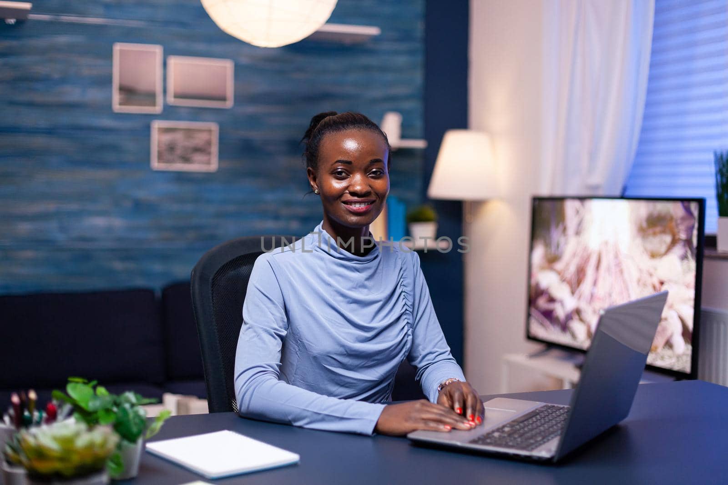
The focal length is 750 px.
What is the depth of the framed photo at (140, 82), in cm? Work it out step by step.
Endpoints: (137, 43), (137, 113)
True span ≈ 33.2 cm
Span in pixels = 113 - 43 = 70 px
Depth = focal length * true span / span in pixels = 750 * 33.2 / 70 = 355.7 cm
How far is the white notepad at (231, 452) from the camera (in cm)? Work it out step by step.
Endpoints: (145, 445), (299, 460)
True span ≈ 22.3 cm
Span in pixels = sqrt((299 - 145)^2 + (460 - 445)^2) = 155 px
Depth = focal length * true span / span in pixels = 750 * 22.3 / 155 = 107.9 cm
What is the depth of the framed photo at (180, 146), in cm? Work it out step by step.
Endpoints: (150, 146), (218, 146)
True span ≈ 33.4 cm
Span in pixels = 218 - 150 = 68 px
Depth = focal length * true span / span in pixels = 750 * 33.4 / 68 = 368.4 cm
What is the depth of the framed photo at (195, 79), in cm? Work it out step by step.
Endpoints: (166, 82), (234, 82)
True span ≈ 33.3 cm
Span in pixels = 234 - 166 = 68 px
Depth = focal length * true span / span in pixels = 750 * 33.3 / 68 = 367.3 cm
